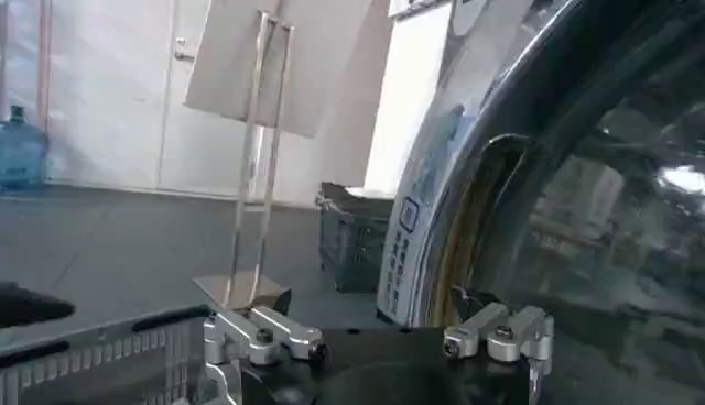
**What distance separates pixel (x=263, y=358) from the camera? Report lengths in metres. Round it. Leave out the unit.**
0.12

**What's the camera depth reading for pixel (x=312, y=340)? Report lengths in metres. Round it. Leave out the unit.**
0.13

**What's the distance between pixel (x=511, y=356) and pixel (x=263, y=358)? Report lengths in metres. Round it. Leave out the unit.**
0.09

**Pixel (x=511, y=356) — depth? Report lengths in metres. Round it. Leave out the unit.**
0.13

